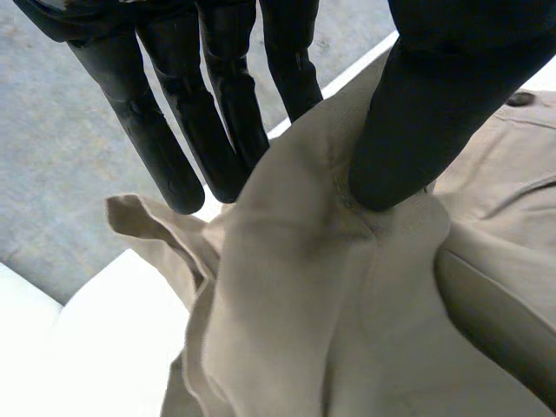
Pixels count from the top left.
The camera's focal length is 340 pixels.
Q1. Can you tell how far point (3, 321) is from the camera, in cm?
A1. The depth is 55.1 cm.

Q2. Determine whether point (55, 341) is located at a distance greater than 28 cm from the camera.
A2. Yes

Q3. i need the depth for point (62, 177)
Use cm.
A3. Maybe 64.7 cm.

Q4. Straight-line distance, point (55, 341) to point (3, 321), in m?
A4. Just about 0.084 m.

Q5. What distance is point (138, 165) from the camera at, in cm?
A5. About 68.3 cm from the camera.

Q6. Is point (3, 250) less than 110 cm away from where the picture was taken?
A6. Yes

